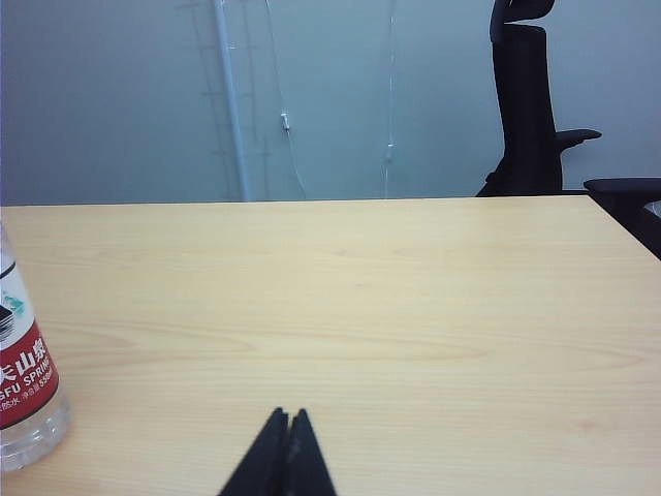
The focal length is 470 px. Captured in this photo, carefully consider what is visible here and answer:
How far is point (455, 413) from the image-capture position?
0.320 metres

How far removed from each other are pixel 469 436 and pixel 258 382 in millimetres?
157

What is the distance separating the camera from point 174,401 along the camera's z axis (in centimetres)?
34.9

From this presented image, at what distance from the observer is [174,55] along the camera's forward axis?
178.1 cm

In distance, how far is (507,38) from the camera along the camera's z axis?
1152 millimetres

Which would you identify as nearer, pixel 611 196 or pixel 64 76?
pixel 611 196

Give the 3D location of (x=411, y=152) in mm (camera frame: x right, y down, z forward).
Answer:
(293, -367, 1831)

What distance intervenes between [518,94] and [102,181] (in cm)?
168.3

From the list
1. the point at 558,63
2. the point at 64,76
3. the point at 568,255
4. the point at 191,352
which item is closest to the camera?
the point at 191,352

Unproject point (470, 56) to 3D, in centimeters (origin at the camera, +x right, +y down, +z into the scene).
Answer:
(47.4, -67.2, 166.8)

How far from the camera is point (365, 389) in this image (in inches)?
13.69

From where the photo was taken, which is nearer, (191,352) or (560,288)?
(191,352)

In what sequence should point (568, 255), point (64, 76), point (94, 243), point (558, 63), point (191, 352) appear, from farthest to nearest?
1. point (64, 76)
2. point (558, 63)
3. point (94, 243)
4. point (568, 255)
5. point (191, 352)

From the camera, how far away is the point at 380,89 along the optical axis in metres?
1.751

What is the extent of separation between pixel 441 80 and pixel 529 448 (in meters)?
1.619

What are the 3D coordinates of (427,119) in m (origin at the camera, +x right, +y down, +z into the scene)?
(0.342, -0.479, 1.772)

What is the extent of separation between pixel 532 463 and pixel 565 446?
2.7 cm

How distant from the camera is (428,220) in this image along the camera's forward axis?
0.638m

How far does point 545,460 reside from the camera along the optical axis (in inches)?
11.12

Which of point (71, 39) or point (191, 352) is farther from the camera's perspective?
point (71, 39)

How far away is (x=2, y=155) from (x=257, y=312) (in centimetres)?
211.7

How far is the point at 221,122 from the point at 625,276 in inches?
65.60

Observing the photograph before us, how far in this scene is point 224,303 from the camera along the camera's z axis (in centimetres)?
47.0
